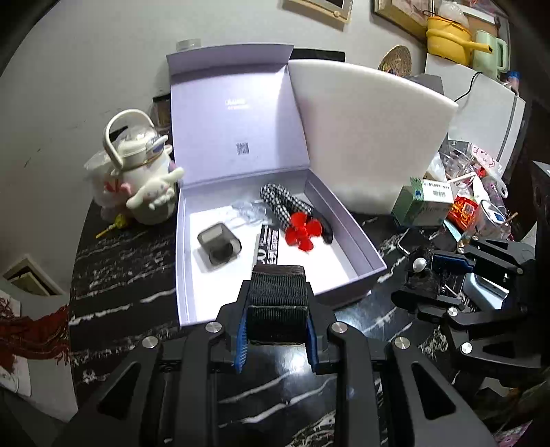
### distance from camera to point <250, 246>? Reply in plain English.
Point <250, 246> is at a depth of 11.8 inches.

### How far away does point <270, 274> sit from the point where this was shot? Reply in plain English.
In camera coordinates, point <270, 274> has a depth of 3.8 inches.

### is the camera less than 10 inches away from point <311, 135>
nope

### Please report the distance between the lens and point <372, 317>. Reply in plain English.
The distance between the lens and point <372, 317> is 9.0 inches.

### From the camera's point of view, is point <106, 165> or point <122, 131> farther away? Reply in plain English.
Seen from the camera, of point <122, 131> and point <106, 165> the further one is point <122, 131>.

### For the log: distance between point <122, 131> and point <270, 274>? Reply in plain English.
The actual distance between point <122, 131> and point <270, 274> is close to 20.2 inches.

